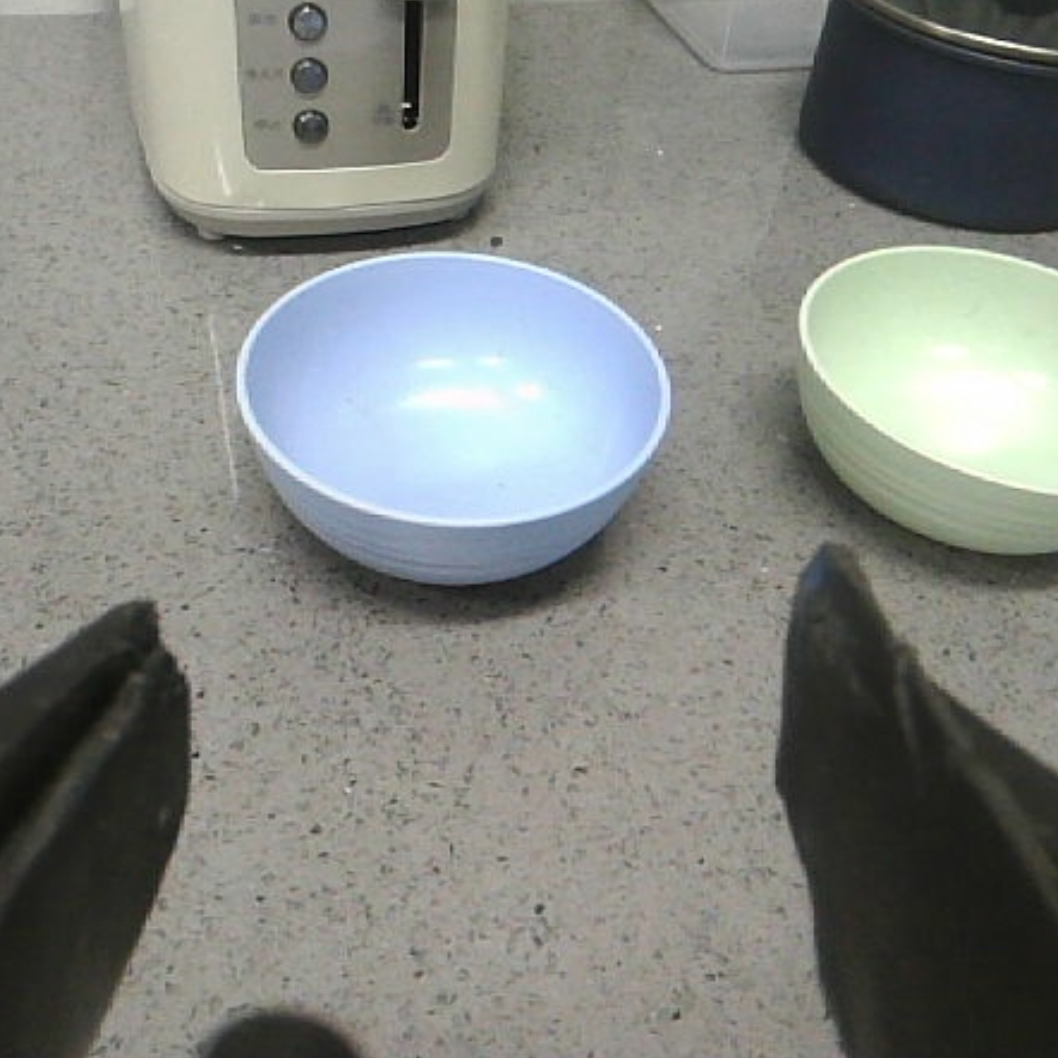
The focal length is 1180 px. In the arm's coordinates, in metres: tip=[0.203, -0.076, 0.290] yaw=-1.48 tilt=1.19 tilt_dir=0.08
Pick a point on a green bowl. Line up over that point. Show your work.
Green bowl: at (1001, 408)
Spot straight below the gripper: below the image
Offset right in the image ≈ 0.194 m
Offset up in the image ≈ 0.271 m
Image right, in the arm's axes = (cos(yaw), sin(yaw)) = (cos(-1.48), sin(-1.48)) = (0.091, -0.996)
Image up, in the arm's axes = (-sin(yaw), cos(yaw)) = (0.996, 0.091)
Move = offset right × image right + offset up × image up = 0.194 × (0.091, -0.996) + 0.271 × (0.996, 0.091) = (0.288, -0.169) m
Goal = tip + move = (0.203, -0.076) + (0.288, -0.169) = (0.491, -0.245) m
Distance to move = √(0.288² + (-0.169)²) = 0.334 m
Lined up before the move (within 0.02 m)? 0.334 ≥ 0.02, so no
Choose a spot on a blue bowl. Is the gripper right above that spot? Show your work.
Blue bowl: at (458, 412)
Spot straight below the gripper: below the image
Offset right in the image ≈ -0.009 m
Offset up in the image ≈ 0.248 m
Image right, in the arm's axes = (cos(yaw), sin(yaw)) = (cos(-1.48), sin(-1.48)) = (0.091, -0.996)
Image up, in the arm's axes = (-sin(yaw), cos(yaw)) = (0.996, 0.091)
Move = offset right × image right + offset up × image up = -0.009 × (0.091, -0.996) + 0.248 × (0.996, 0.091) = (0.246, 0.032) m
Goal = tip + move = (0.203, -0.076) + (0.246, 0.032) = (0.449, -0.044) m
Distance to move = √(0.246² + 0.032²) = 0.248 m
Lined up (within 0.02 m)? 0.248 ≥ 0.02, so no
